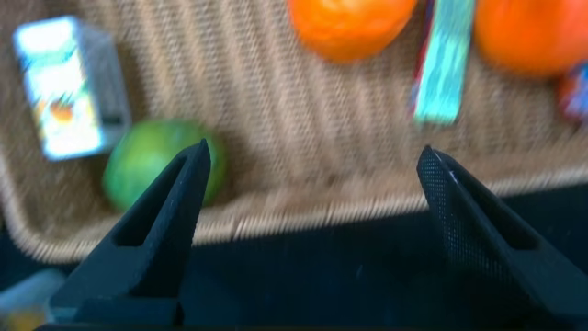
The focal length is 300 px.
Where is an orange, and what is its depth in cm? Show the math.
Location: (347, 28)
Edges: (297, 31), (400, 31)
Size in the image = 400 - 297 = 103 px
Physical size ≈ 5.7 cm
Depth = focal length · physical size / size in the image = 300 · 5.7 / 103 = 16.6 cm
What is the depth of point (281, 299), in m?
0.253
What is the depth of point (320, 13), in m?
0.153
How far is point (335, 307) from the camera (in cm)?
25.2
